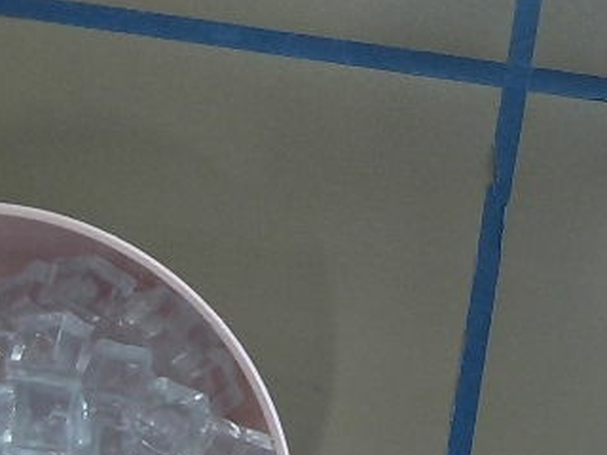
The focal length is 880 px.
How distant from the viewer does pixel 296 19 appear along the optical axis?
37.3cm

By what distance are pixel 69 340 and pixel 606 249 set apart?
213 mm

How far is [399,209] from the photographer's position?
36.3 centimetres

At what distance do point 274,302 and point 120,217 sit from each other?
73mm

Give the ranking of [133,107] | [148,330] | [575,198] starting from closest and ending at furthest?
[148,330] < [575,198] < [133,107]

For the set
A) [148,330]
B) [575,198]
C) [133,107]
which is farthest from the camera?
[133,107]

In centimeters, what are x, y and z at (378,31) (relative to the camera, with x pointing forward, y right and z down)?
(36.9, 3.1, -8.1)

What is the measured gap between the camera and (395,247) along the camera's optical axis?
362 mm

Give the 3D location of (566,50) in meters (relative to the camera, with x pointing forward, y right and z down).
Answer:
(0.360, 0.108, -0.073)

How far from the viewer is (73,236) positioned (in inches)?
11.33

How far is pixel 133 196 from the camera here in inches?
14.78

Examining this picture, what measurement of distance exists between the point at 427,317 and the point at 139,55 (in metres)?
0.162

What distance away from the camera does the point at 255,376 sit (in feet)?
0.890

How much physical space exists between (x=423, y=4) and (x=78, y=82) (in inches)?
5.79

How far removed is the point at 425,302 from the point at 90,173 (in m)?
0.150

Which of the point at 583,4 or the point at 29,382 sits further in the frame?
the point at 583,4

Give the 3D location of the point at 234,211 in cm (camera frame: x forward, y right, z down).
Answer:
(37.0, -2.8, -0.6)

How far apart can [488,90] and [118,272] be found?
0.165 meters

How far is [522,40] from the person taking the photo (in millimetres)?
362

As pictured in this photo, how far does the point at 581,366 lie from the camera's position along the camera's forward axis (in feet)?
1.148

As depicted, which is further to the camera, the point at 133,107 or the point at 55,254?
the point at 133,107

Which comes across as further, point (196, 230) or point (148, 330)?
point (196, 230)

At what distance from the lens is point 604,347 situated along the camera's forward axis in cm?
35.0
